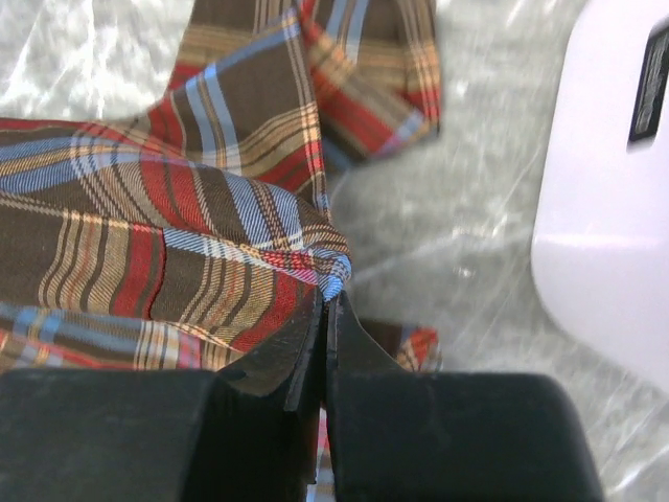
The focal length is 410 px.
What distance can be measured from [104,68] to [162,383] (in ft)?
0.866

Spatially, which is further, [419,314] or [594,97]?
[419,314]

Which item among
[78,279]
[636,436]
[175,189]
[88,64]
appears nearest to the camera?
[175,189]

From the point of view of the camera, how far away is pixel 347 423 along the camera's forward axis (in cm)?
3.1

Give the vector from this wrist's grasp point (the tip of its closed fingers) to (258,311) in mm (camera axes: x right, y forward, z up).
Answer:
(-33, 39, -10)

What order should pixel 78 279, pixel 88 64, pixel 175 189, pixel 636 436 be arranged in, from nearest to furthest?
pixel 175 189
pixel 78 279
pixel 88 64
pixel 636 436

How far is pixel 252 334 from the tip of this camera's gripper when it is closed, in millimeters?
61

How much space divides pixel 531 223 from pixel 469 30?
12.2 centimetres

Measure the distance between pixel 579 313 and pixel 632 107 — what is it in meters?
0.100

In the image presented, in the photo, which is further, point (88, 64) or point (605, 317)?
point (88, 64)

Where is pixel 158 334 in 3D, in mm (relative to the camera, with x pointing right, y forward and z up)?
(-100, 222, -46)

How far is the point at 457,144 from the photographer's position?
0.248 metres

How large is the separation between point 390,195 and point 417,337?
0.086m

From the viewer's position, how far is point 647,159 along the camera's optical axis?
14.9 centimetres

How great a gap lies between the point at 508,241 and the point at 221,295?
17.2 centimetres

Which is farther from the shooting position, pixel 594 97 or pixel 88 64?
pixel 88 64

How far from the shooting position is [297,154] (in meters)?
0.201

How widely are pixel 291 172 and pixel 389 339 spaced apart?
0.372ft

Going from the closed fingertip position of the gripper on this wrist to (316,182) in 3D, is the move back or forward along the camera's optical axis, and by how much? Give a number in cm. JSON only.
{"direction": "forward", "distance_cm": 4.6}

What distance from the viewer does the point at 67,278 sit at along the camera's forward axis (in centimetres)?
20.1

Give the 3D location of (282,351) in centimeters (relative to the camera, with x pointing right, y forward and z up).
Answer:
(-1.3, 8.9, -2.2)

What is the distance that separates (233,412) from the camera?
0.041 m

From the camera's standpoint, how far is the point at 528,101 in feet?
0.817

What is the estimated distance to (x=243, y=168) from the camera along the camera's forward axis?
221 millimetres

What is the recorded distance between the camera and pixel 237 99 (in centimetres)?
21.0

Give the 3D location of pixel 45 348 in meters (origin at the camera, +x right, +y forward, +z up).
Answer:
(-0.170, 0.232, -0.057)

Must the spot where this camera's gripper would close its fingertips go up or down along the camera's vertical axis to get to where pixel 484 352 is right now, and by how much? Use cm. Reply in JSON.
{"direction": "down", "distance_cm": 4.6}
